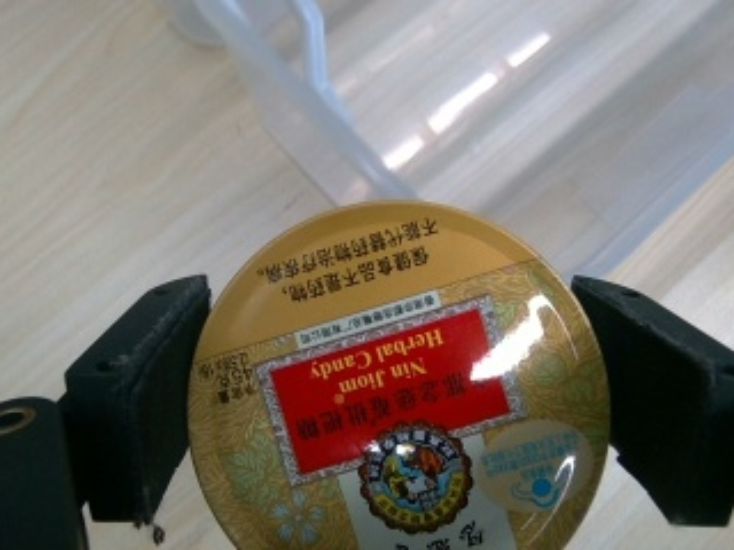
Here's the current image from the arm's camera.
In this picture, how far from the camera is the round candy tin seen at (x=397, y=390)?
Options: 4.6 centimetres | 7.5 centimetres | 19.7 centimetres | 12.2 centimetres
7.5 centimetres
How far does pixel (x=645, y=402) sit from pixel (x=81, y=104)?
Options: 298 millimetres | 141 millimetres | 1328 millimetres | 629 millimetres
298 millimetres
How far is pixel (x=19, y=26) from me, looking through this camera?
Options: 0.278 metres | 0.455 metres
0.278 metres
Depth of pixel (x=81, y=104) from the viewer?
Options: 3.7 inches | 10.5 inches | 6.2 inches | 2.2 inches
10.5 inches
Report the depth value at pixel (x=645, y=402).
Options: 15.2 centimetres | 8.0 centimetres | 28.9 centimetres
8.0 centimetres
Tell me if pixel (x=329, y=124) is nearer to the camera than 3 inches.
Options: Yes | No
No
